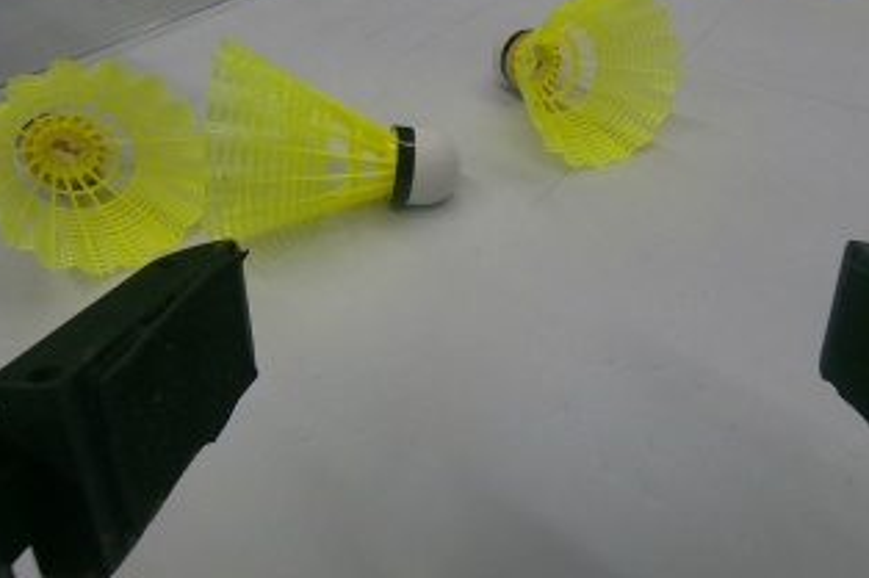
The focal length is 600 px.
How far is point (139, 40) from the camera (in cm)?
32.4
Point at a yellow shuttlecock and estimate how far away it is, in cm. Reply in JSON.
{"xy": [84, 159], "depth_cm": 20.0}
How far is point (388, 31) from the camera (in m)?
0.32
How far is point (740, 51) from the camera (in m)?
0.30
